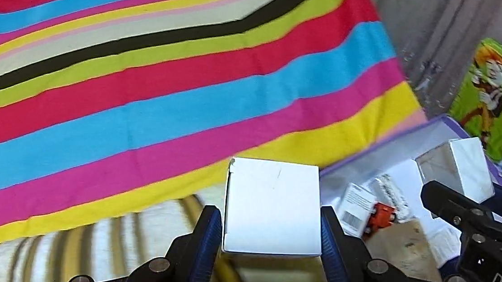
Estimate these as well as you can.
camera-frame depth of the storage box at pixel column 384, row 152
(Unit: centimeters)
33.5 centimeters
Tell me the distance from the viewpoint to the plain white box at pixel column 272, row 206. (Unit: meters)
0.107 meters
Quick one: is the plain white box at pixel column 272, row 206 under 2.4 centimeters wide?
nope
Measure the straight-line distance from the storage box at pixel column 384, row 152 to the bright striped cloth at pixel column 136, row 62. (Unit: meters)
0.342 meters
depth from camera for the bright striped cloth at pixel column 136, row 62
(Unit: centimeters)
32.3 centimeters
